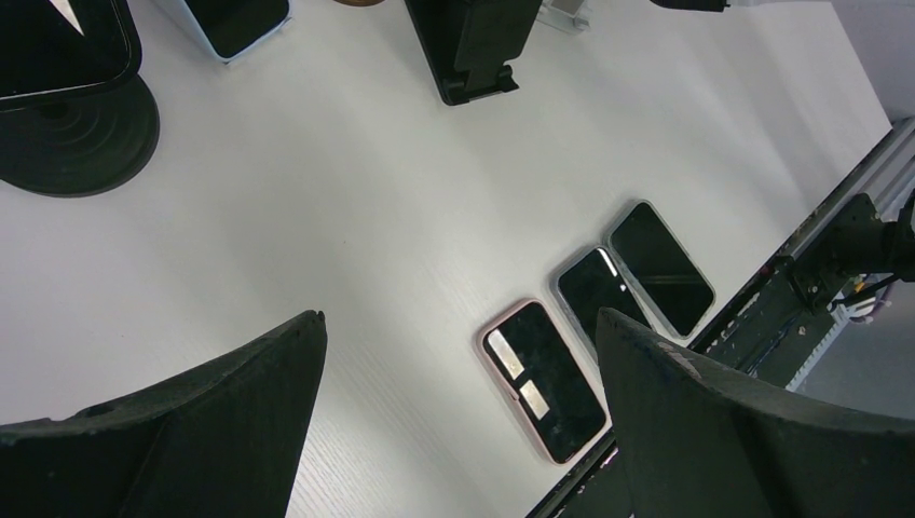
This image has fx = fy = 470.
Looking at the image, the black round-base pole stand at (78, 145) is positioned relative to the phone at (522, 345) in this vertical direction: up.
If the robot picked up the phone, it would carry it to the black round-base pole stand at (78, 145) by moving it to the left in the frame.
